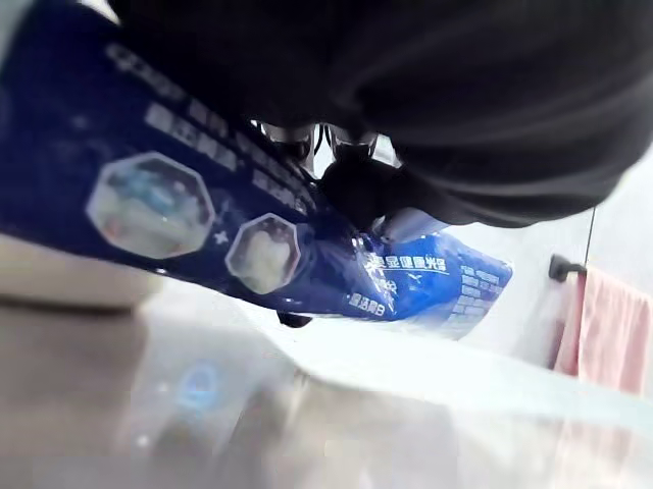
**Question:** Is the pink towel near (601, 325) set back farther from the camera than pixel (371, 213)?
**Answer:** yep

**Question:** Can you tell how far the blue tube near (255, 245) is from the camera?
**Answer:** Somewhere near 6.9 centimetres.

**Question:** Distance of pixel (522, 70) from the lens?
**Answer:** 4.0 centimetres from the camera.

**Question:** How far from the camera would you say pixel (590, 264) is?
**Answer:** Depth: 74.5 centimetres.

